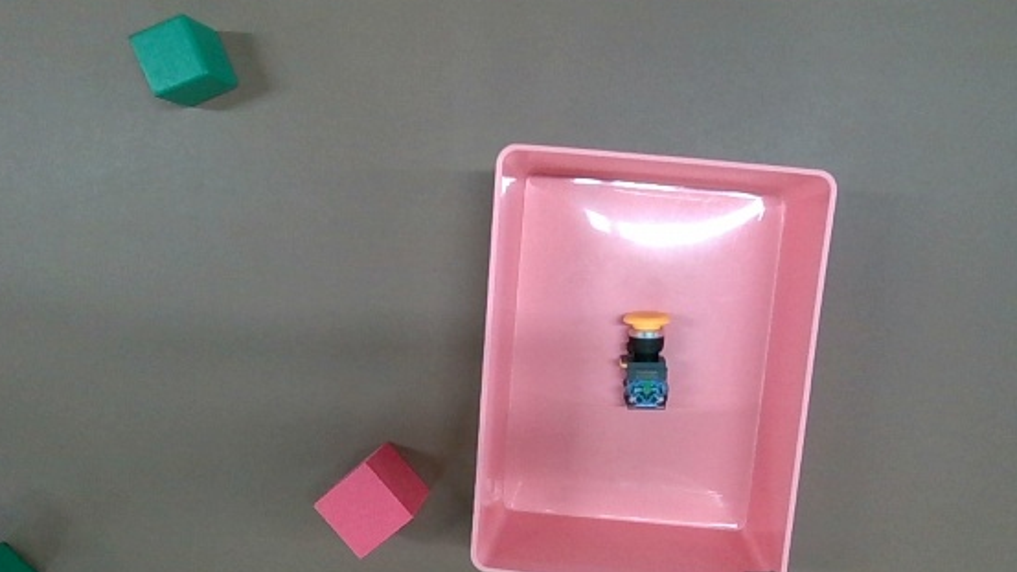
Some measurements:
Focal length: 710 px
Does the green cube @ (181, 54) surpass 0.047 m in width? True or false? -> True
